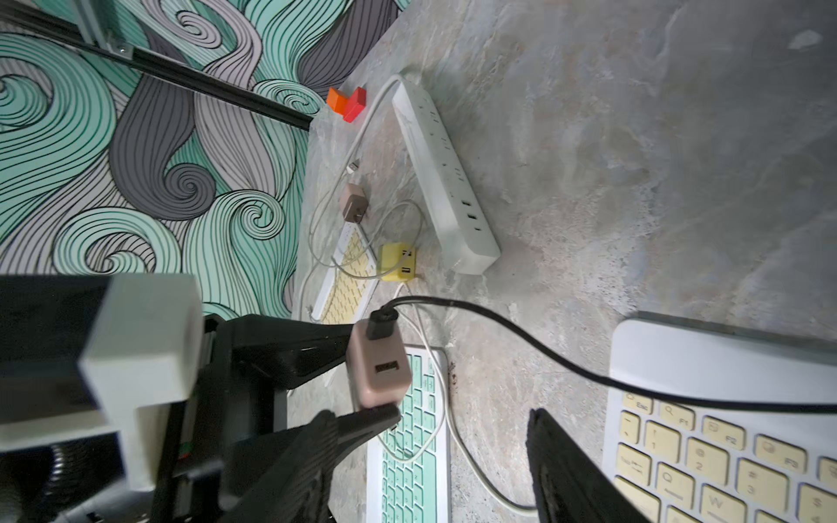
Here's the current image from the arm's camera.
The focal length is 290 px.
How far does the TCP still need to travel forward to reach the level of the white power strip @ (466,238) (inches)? 5.7 in
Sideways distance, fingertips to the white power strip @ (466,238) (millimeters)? 29 mm to the right
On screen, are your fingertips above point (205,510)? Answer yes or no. yes
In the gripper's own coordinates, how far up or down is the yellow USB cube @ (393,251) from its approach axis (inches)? 2.1 in down
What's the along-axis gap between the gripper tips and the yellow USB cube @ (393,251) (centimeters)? 23.4 cm
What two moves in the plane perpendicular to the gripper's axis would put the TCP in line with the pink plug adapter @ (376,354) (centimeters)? 2.9 cm to the left, then 3.3 cm down
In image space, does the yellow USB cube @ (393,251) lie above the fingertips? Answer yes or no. yes
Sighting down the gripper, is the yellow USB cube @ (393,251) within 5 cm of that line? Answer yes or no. no
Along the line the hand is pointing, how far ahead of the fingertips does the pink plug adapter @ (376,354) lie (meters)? 0.065 m
